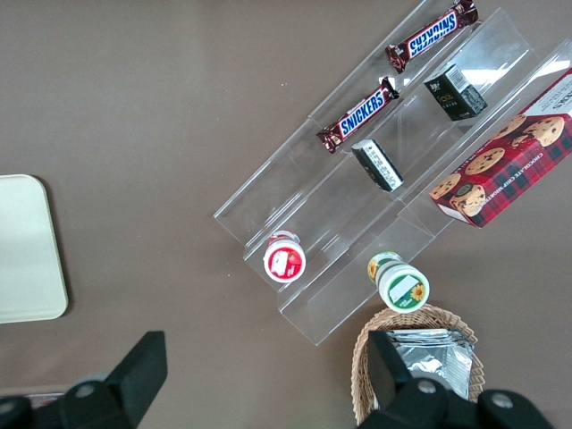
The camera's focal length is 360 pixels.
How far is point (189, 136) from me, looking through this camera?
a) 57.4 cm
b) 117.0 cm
a) 57.4 cm

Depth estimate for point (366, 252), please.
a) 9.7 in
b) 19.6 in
b) 19.6 in

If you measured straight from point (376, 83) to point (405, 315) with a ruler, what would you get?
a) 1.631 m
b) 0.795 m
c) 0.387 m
c) 0.387 m

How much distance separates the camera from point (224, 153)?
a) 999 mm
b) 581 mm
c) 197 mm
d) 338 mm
b) 581 mm

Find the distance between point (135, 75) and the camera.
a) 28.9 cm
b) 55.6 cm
b) 55.6 cm

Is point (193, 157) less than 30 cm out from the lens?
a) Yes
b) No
b) No

